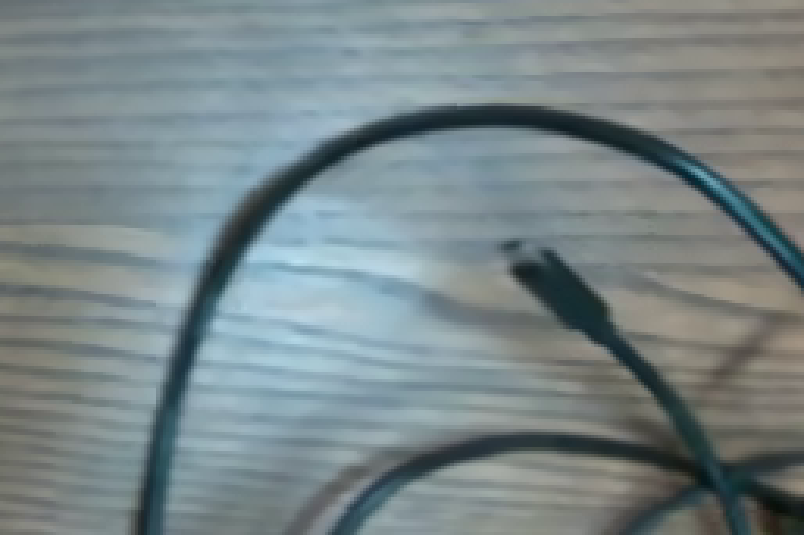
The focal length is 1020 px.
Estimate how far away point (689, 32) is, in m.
0.27
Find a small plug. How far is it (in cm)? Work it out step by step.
Location: (552, 283)
Edges: (512, 242), (610, 339)
Span in pixels = sqrt((610 - 512)**2 + (339 - 242)**2) = 138 px
True span ~ 3.5 cm
Depth = focal length * true span / span in pixels = 1020 * 3.5 / 138 = 25.9 cm
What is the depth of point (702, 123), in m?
0.27
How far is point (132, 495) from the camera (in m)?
0.24
